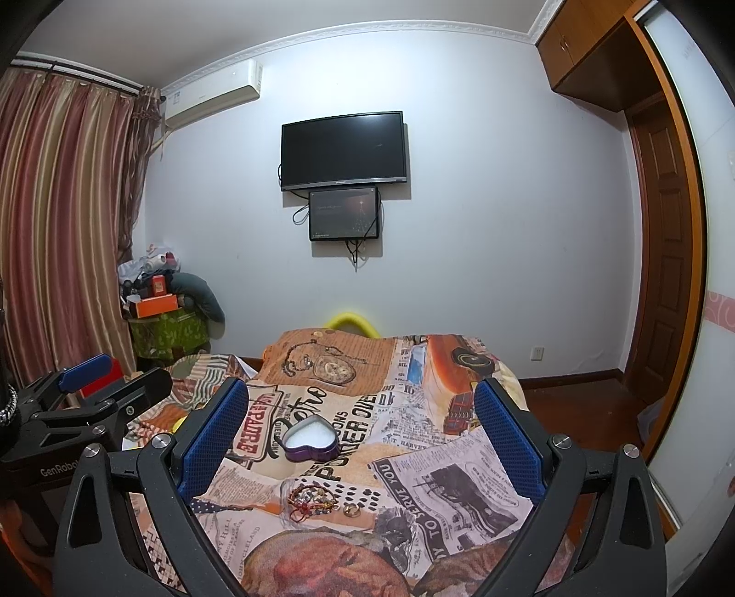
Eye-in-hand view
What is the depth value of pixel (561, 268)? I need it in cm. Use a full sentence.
From the viewpoint of this photo, pixel (561, 268) is 143.0 cm away.

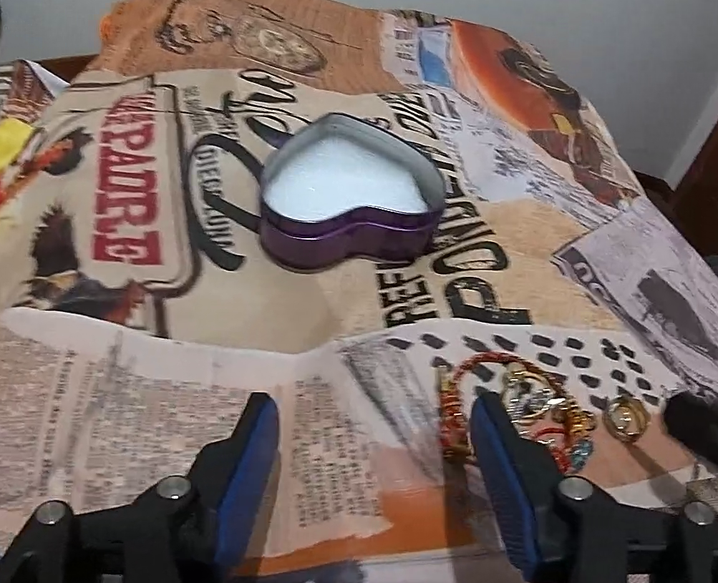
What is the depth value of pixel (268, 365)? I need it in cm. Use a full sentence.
From the viewpoint of this photo, pixel (268, 365) is 18.3 cm away.

